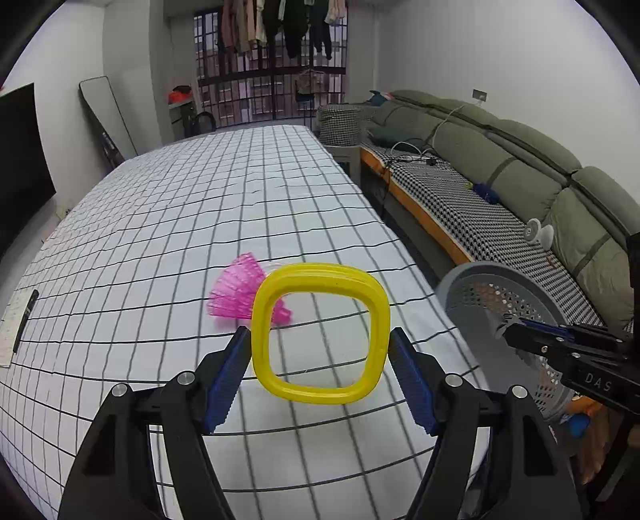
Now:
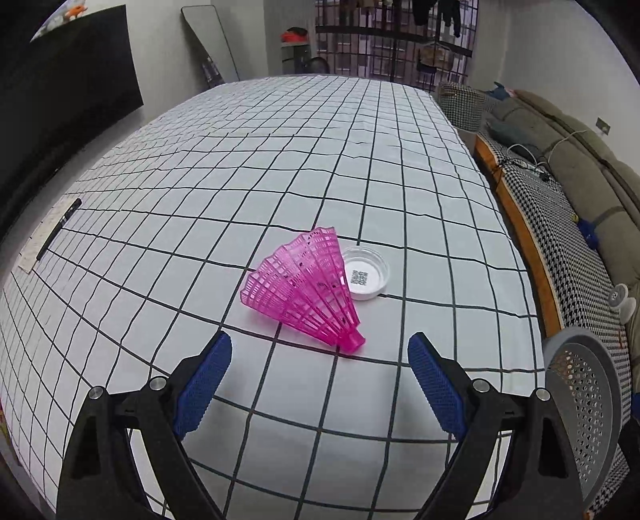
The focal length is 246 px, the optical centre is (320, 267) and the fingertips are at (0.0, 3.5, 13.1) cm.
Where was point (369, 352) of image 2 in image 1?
[298, 320]
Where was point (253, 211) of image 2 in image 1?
[193, 262]
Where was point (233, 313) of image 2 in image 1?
[204, 326]
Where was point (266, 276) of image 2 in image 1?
[221, 290]
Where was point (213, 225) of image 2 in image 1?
[168, 279]
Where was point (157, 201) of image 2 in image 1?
[114, 274]
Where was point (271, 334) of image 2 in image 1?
[233, 329]
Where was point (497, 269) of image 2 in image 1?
[374, 246]
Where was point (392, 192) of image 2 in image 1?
[285, 221]
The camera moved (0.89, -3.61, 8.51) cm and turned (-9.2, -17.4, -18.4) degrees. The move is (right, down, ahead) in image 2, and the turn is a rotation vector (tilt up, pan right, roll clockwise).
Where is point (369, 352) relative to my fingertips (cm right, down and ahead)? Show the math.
Match in image 1: (298, 320)
Lens distortion: small
With the camera's turn undone = (298, 320) rotated by (9.2, 17.4, 18.4) degrees = (363, 283)
Parallax in y = 283 − 352 = -69 px
Pixels from centre = 283 − 267 = 16 px
Depth = (focal length × move down − pixels from centre × move ahead) ÷ parallax = (246 × (-3.61) − 16 × 8.51) ÷ (-69) = (-888.06 − 136.16) ÷ (-69) = -1024.22 ÷ (-69) = 14.8 cm
Right of the camera ≈ 3.1 cm
Down from the camera ≈ 5.4 cm
From the fingertips = (right, down, depth) − fingertips = (3.1, 5.4, 14.8) − (0.0, 3.5, 13.1) = (3.1, 1.9, 1.7) cm
Between the fingers? no
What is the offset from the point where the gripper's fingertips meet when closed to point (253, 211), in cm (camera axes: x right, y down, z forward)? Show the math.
Match in image 1: (193, 262)
Lens distortion: too large to triangulate
Depth ≈ 21.8 cm
Right of the camera ≈ -6.2 cm
Down from the camera ≈ -5.2 cm
From the fingertips = (right, down, depth) − fingertips = (-6.2, -5.2, 21.8) − (0.0, 3.5, 13.1) = (-6.2, -8.7, 8.7) cm
Between the fingers? no
